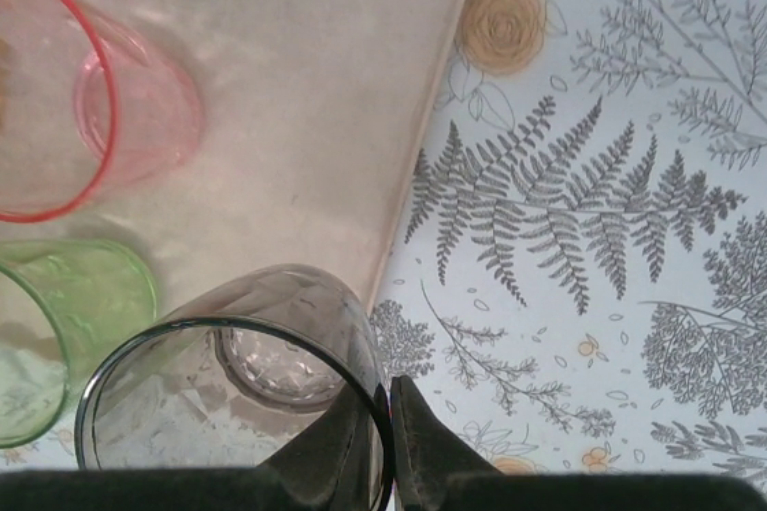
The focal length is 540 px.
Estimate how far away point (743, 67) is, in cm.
23.3
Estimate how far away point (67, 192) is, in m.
0.277
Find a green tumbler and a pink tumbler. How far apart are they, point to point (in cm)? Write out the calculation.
Green tumbler: pixel (59, 304), depth ≈ 20.6 cm
Pink tumbler: pixel (67, 108), depth ≈ 26.5 cm
Gap in the image plane ≈ 10.4 cm
Depth gap = 26.5 − 20.6 = 5.9 cm
Distance = √(gap in the image plane² + depth gap²) = √(10.4² + 5.9²) = 12.0 cm
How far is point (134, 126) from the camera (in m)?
0.192
